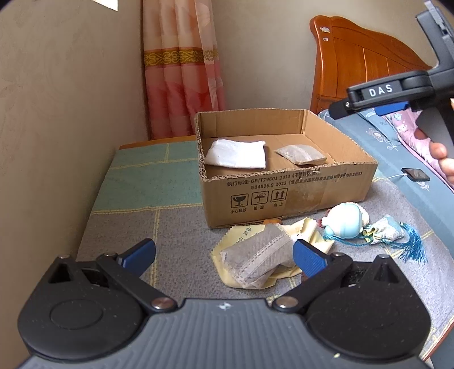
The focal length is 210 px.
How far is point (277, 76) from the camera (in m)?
1.159
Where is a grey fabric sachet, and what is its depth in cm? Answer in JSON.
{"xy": [252, 259], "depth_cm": 19.9}
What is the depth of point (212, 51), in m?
0.754
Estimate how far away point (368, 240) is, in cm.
23.9
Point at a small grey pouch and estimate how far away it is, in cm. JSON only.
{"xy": [298, 154], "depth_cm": 33.6}
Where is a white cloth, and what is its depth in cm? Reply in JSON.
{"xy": [224, 153], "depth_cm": 37.0}
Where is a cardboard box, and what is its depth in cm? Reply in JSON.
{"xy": [237, 196], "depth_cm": 23.9}
